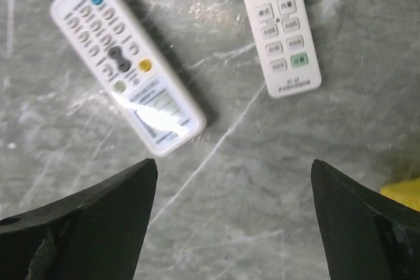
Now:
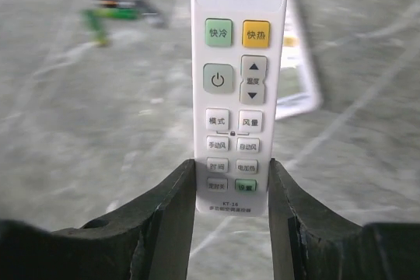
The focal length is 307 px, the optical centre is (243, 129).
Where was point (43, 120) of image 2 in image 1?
out of view
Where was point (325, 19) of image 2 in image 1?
[178, 38]
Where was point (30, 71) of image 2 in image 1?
out of view
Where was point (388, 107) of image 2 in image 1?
[259, 131]
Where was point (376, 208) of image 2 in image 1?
[263, 232]
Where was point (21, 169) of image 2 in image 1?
out of view
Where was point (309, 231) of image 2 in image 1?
on the gripper
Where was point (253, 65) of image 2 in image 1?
moved
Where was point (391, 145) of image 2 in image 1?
[268, 170]
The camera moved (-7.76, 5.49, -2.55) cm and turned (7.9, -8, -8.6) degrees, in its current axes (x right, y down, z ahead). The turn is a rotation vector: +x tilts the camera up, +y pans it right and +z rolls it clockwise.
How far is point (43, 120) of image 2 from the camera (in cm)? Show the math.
Match in image 1: out of view, so can't triangulate
Estimated depth ≈ 37.3 cm
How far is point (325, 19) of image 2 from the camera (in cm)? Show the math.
Match in image 1: (178, 38)
Lens distortion: small
Corrected for the turn = (178, 38) rotated by (-7.9, 8, 8.6) degrees = (233, 78)
Parallax in x = 233 - 325 = -92 px
Pixels from centre = 233 - 243 = -10 px
Depth = (focal length * move right - pixels from centre * move ahead) / parallax = (307 * (-7.76) - (-10) * (-2.55)) / (-92) = (-2382.32 - 25.5) / (-92) = -2407.82 / (-92) = 26.2 cm
